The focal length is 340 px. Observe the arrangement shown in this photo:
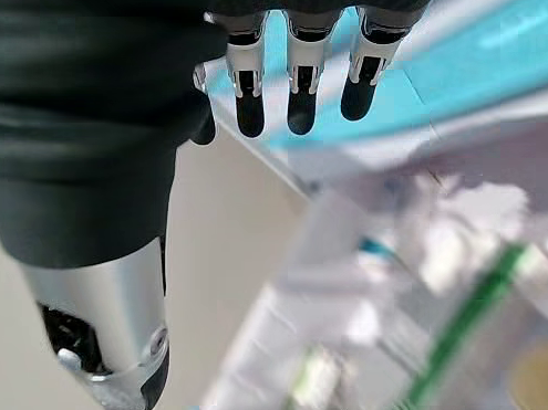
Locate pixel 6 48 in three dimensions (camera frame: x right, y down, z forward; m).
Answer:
(-0.032, -0.019, 0.043)

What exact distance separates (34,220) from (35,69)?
0.072 feet

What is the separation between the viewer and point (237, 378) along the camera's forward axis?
27.6 cm

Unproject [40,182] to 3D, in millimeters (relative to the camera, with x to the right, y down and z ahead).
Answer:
(-33, -3, 50)

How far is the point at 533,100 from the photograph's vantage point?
15.6 cm

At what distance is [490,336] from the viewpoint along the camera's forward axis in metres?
0.207

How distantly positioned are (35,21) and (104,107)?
0.012 m

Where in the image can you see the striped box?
[454,344]

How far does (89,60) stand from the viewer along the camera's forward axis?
4.5cm

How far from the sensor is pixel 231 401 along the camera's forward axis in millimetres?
270

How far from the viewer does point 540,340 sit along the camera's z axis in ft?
0.644

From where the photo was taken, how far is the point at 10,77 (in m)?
0.044

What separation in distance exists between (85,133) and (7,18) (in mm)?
15

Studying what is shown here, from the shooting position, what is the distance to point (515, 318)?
0.694ft
